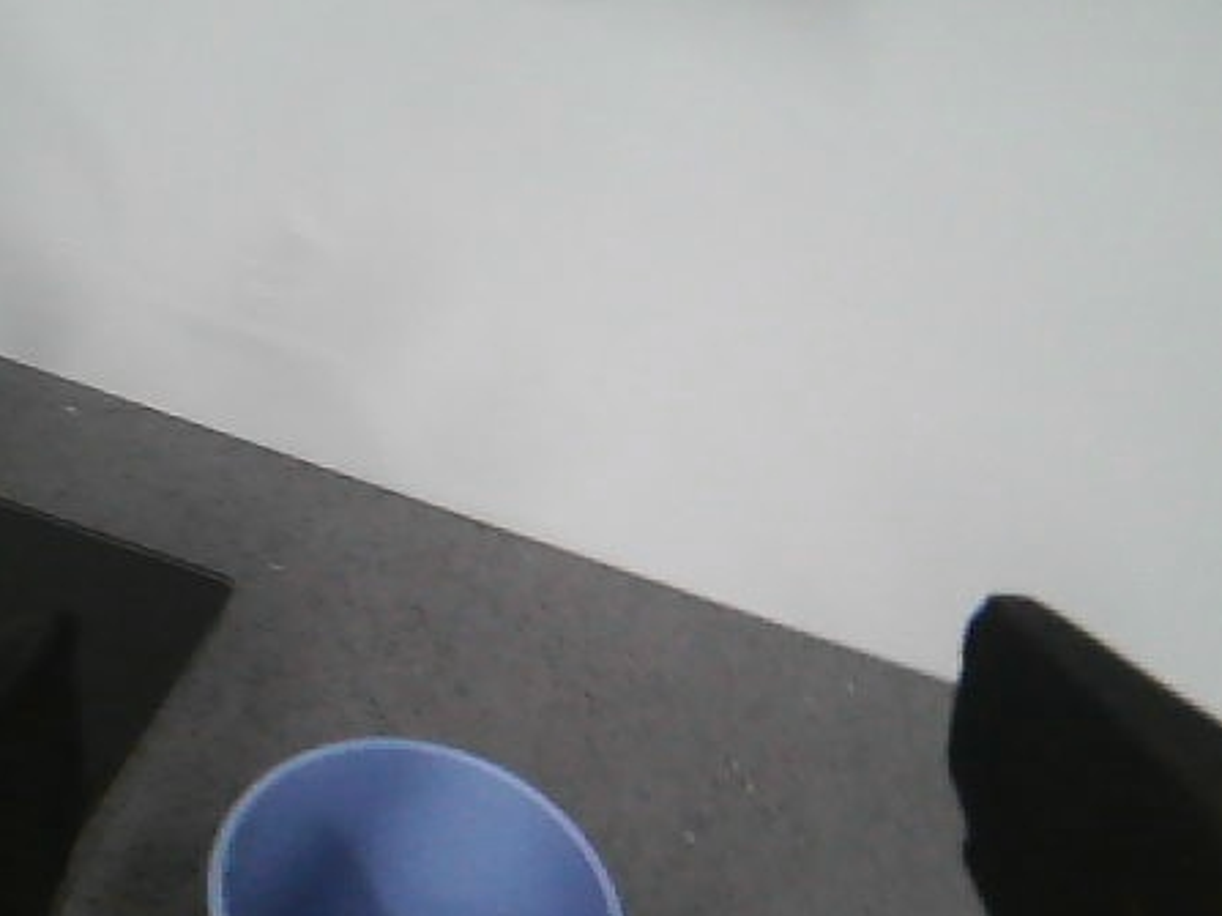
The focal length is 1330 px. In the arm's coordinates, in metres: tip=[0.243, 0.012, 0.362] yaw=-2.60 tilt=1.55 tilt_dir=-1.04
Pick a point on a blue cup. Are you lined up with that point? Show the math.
Blue cup: at (400, 881)
Spot straight below the gripper: below the picture
Gap right in the picture ≈ 0.014 m
Gap up in the picture ≈ 0.142 m
Picture right, in the arm's axes = (cos(yaw), sin(yaw)) = (cos(-2.60), sin(-2.60)) = (-0.857, -0.516)
Picture up, in the arm's axes = (-sin(yaw), cos(yaw)) = (0.516, -0.857)
Move = gap right · picture right + gap up · picture up = 0.014 · (-0.857, -0.516) + 0.142 · (0.516, -0.857) = (0.061, -0.129) m
New position = tip + move = (0.243, 0.012) + (0.061, -0.129) = (0.304, -0.117) m
Length of the move = √(0.061² + (-0.129)²) = 0.143 m
Lined up (within 0.02 m)? 0.143 ≥ 0.02, so no
